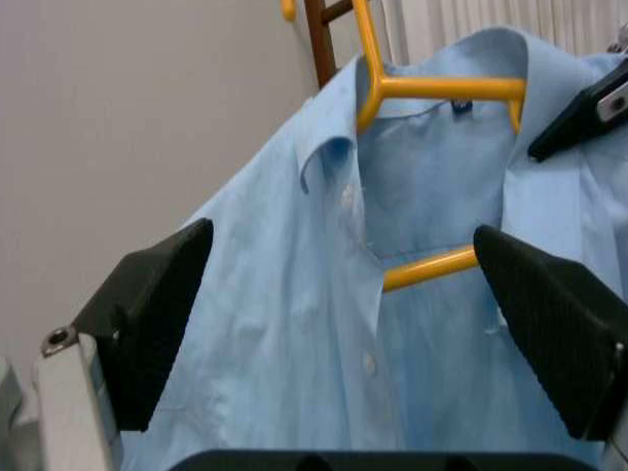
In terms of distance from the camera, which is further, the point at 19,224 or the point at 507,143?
the point at 19,224

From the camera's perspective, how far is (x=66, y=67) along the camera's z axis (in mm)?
511

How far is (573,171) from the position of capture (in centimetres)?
19.4

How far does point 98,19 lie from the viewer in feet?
1.777

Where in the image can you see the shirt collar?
(328, 142)

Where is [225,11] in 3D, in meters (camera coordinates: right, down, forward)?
(-0.186, -0.353, 0.700)

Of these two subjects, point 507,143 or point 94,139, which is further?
point 94,139

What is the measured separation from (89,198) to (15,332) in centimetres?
16.9

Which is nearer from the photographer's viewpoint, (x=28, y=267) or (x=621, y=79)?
(x=621, y=79)

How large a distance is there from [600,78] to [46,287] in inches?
25.33

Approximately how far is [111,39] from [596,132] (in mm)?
650

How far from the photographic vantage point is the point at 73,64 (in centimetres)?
51.7

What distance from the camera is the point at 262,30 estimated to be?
762 millimetres

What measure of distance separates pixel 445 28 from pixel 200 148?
2.652 ft

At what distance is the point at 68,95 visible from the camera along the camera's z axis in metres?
0.511

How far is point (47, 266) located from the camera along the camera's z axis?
48.7 cm

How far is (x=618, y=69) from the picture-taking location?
7.58 inches

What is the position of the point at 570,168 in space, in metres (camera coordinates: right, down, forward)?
(0.152, -0.030, 0.195)

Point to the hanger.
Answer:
(440,89)
